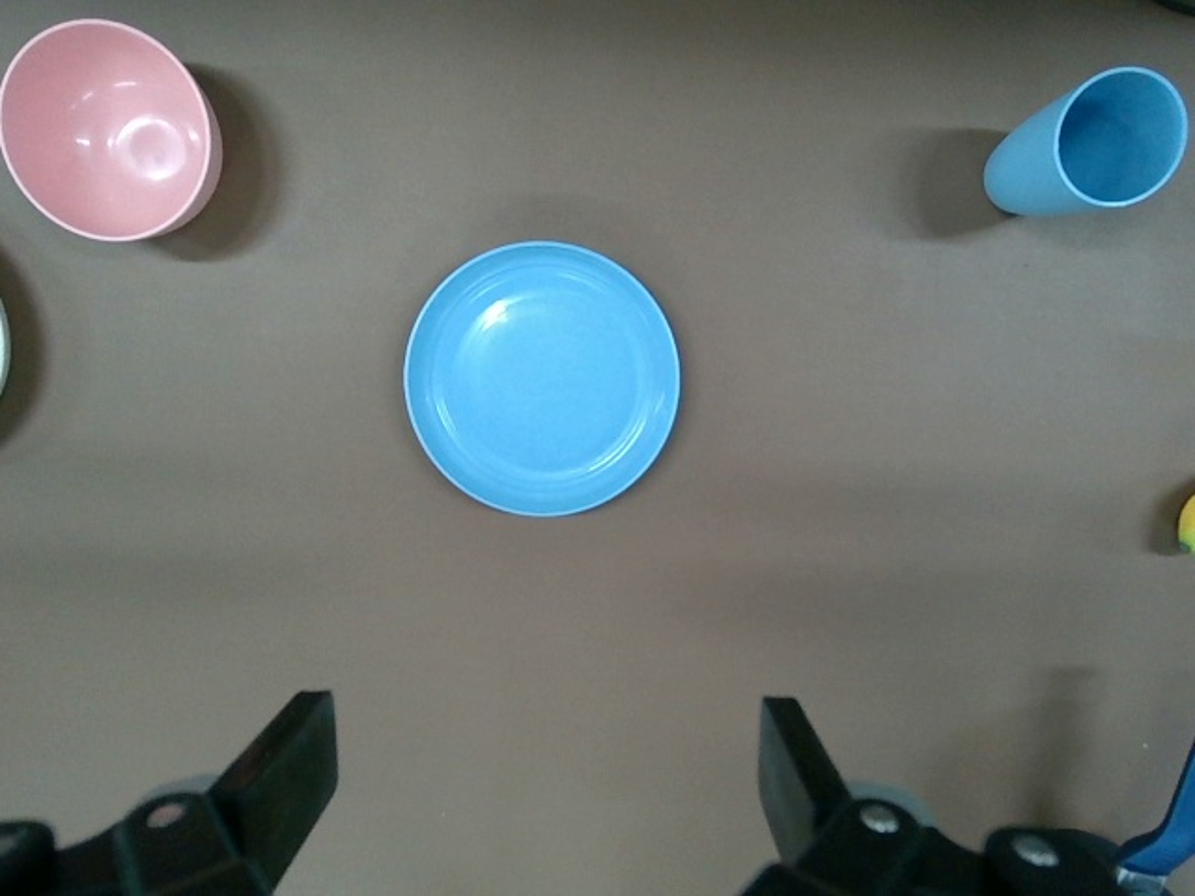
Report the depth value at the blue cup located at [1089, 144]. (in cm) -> 48.7 centimeters
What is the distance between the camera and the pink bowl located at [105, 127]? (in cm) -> 50.4 centimeters
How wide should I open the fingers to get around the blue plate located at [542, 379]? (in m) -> 0.202 meters
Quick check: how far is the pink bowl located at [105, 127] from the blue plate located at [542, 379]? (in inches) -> 13.9 inches
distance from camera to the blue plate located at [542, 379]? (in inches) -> 21.2 inches
